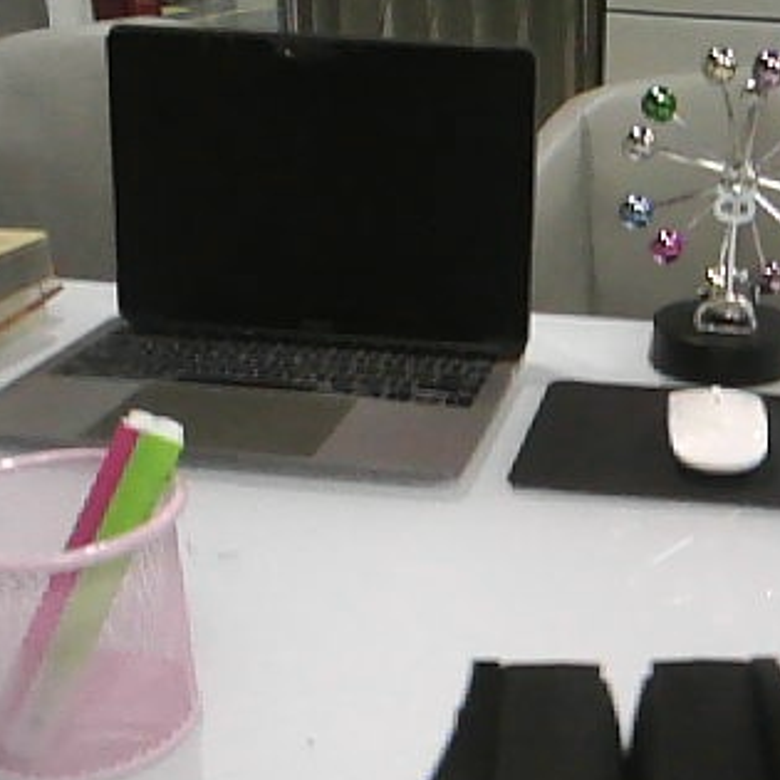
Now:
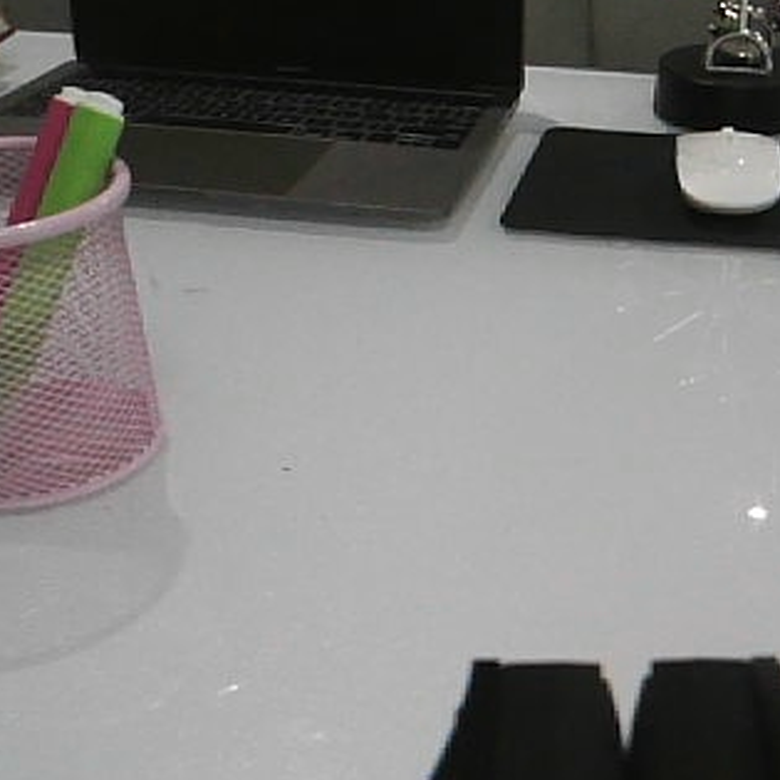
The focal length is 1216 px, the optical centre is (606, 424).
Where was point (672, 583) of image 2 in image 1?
out of view
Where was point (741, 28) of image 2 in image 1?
[727, 293]
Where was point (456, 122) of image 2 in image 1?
[468, 378]
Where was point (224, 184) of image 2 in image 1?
[255, 445]
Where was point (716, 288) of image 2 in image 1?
[706, 547]
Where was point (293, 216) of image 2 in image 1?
[318, 475]
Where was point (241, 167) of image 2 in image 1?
[271, 427]
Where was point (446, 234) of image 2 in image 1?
[458, 492]
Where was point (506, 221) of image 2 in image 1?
[513, 479]
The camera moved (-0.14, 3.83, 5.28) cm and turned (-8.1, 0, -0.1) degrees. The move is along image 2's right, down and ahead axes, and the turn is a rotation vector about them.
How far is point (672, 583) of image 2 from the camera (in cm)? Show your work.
In image 1: out of view, so can't triangulate
Depth ≈ 38.5 cm
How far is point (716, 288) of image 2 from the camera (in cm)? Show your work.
In image 1: (706, 547)
Lens distortion: small
Without the rotation = (706, 547) rotated by (8.1, 0, 0.1) degrees = (706, 375)
Parallax in y = 375 − 288 = 87 px
Pixels from centre = 375 − 424 = -49 px
Depth = (focal length × move down − pixels from centre × move ahead) / parallax = (1216 × 3.83 − (-49) × 5.28) / 87 = (4657.28 − (-258.72)) / 87 = 4916 / 87 = 56.5 cm
